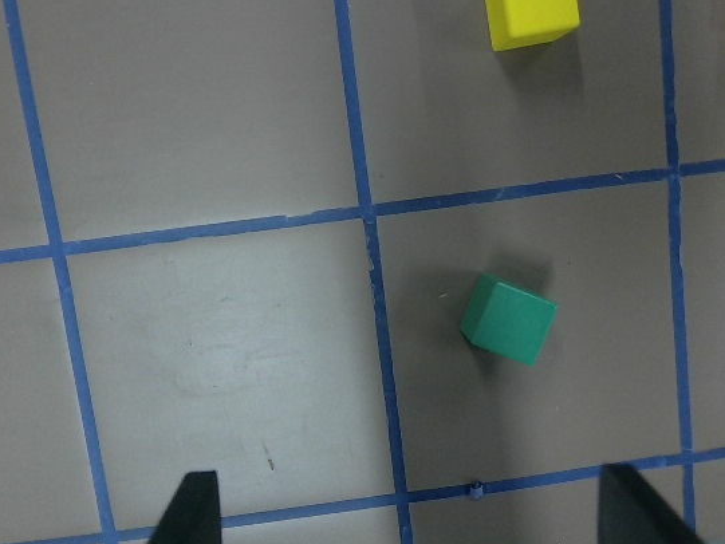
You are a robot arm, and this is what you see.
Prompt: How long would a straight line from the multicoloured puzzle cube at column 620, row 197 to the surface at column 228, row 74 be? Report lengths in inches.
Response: I can't see the multicoloured puzzle cube here.

Prompt: Locate a yellow cube and estimate the distance from the camera (inches).
Response: column 534, row 0, 16.1 inches

Prompt: Along the viewing direction, how far away is the surface at column 75, row 402? Report lengths in inches.
Response: 19.6 inches

